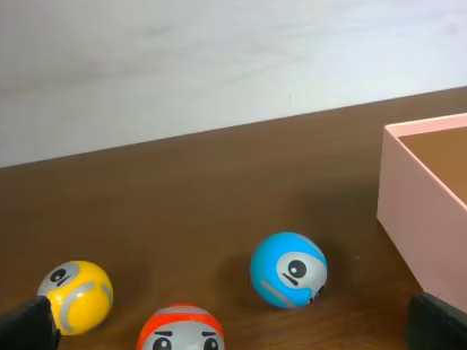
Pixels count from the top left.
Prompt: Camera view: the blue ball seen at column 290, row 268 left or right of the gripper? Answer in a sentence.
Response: Measured against the claw, the blue ball seen at column 290, row 268 lies right.

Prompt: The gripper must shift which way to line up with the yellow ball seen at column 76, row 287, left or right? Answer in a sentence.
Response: The yellow ball seen at column 76, row 287 lies to the gripper's left.

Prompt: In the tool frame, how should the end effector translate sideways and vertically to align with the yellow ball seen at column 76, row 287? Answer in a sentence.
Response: The gripper should go 119 millimetres to the left and 119 millimetres down.

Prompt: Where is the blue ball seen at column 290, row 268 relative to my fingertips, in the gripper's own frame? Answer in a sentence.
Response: It's 40 millimetres to the right, 97 millimetres down and 139 millimetres forward.

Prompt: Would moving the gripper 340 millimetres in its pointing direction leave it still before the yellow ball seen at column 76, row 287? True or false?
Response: false

